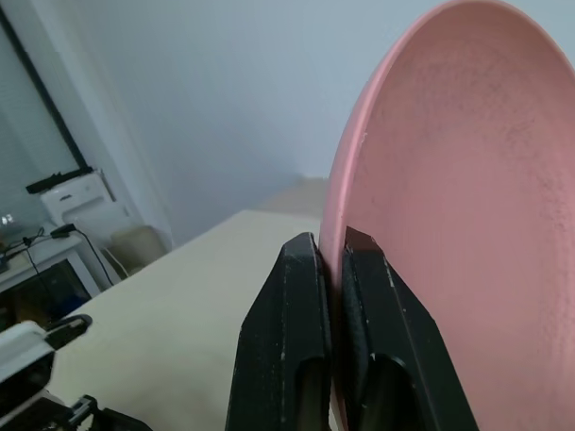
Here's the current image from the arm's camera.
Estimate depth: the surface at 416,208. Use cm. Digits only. 12.8
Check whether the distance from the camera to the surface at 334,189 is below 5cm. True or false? false
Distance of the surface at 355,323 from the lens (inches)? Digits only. 2.6
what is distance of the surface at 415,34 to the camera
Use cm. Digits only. 10.3
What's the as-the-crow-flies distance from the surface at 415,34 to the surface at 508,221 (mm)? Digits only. 99
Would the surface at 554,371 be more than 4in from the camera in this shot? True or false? true
